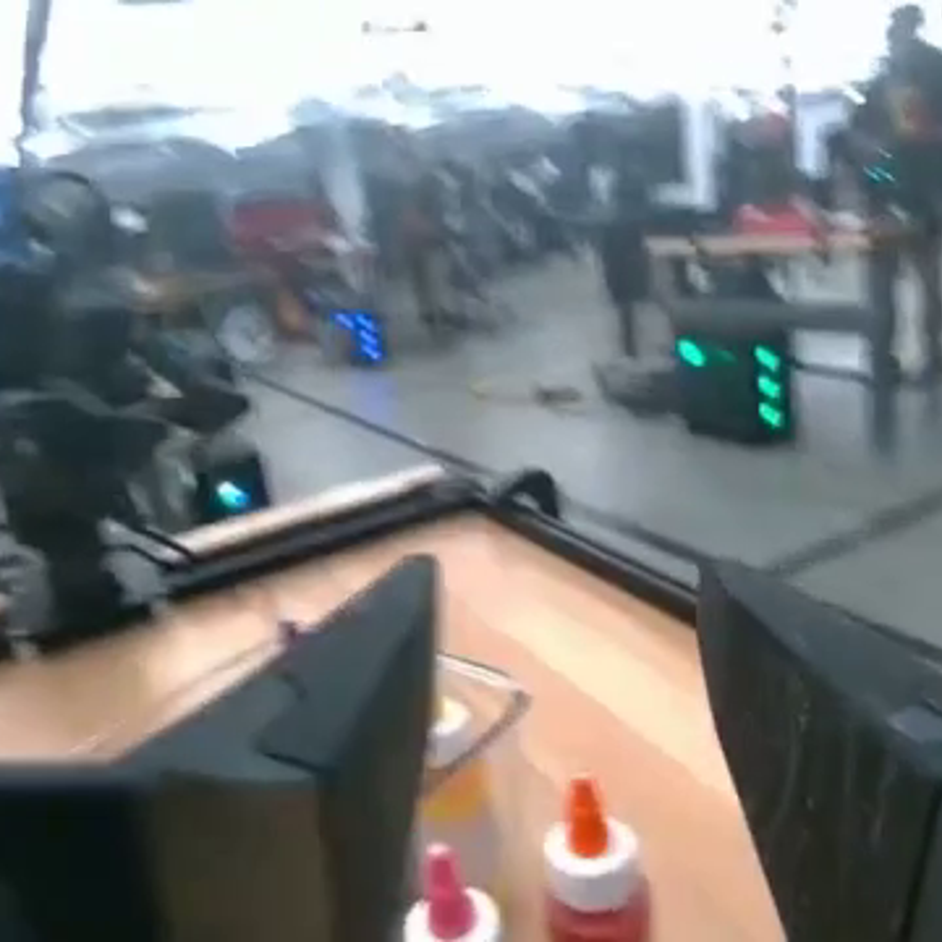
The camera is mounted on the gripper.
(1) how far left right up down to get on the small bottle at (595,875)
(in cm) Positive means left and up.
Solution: -2.3, -15.1
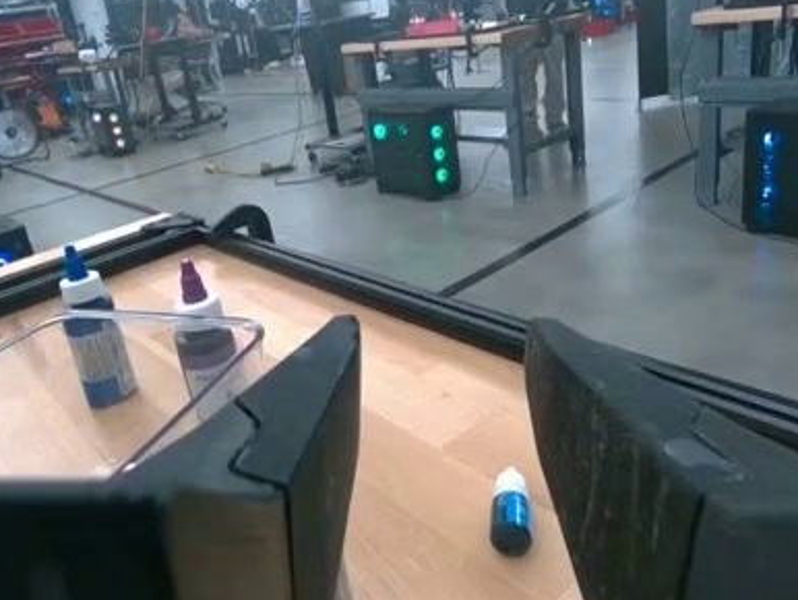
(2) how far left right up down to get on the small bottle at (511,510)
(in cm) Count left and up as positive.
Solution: -5.3, -16.8
